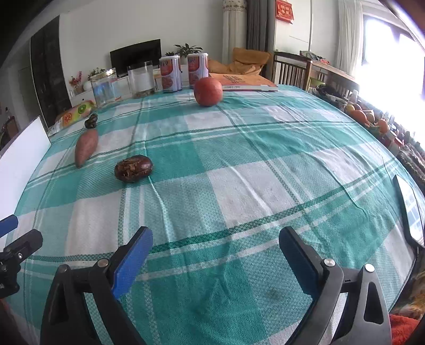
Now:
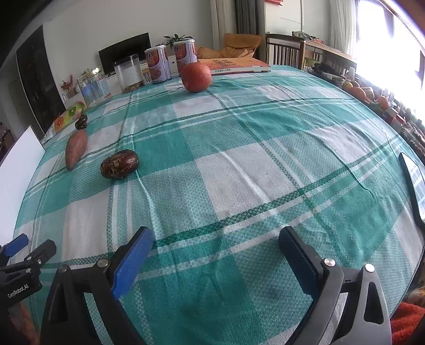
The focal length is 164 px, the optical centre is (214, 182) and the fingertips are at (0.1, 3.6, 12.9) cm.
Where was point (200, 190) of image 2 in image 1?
[211, 200]
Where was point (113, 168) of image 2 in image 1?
[129, 171]
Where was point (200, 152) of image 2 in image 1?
[210, 165]
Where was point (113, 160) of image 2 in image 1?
[129, 164]
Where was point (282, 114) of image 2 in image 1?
[287, 135]
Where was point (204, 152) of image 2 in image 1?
[215, 166]
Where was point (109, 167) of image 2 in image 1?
[125, 170]
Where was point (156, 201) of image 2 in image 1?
[168, 206]
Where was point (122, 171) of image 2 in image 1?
[137, 175]
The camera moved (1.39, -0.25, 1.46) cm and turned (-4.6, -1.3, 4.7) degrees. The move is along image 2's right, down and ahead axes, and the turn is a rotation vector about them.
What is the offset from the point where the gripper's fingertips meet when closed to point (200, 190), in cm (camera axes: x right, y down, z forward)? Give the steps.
In image 1: (211, 200)
Lens distortion: small
Corrected for the turn = (211, 200) rotated by (4.6, 1.3, -4.7) degrees = (216, 187)
Disparity in x = 216 - 200 = 16 px
Pixels from centre = 216 - 214 = 2 px
Depth = (focal length * move right - pixels from centre * move ahead) / disparity = (164 * 1.39 - 2 * 1.46) / 16 = (227.96 - 2.92) / 16 = 225.04 / 16 = 14.1 cm
Right of the camera = (x - centre x) * depth / focal length = (200 - 214) * 14.1 / 164 = -1.2 cm
Down from the camera = (y - centre y) * depth / focal length = (190 - 182) * 14.1 / 164 = 0.7 cm
Offset = (right, down, depth) - fingertips = (-1.2, 0.7, 14.1) - (0.1, 3.6, 12.9) = (-1.3, -2.9, 1.2) cm
Between the fingers? no
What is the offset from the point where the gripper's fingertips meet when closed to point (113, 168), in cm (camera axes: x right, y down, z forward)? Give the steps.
In image 1: (129, 171)
Lens distortion: too large to triangulate
Estimated depth ≈ 14.6 cm
Right of the camera ≈ -10.5 cm
Down from the camera ≈ -1.4 cm
Offset = (right, down, depth) - fingertips = (-10.5, -1.4, 14.6) - (0.1, 3.6, 12.9) = (-10.6, -5.0, 1.7) cm
Between the fingers? no
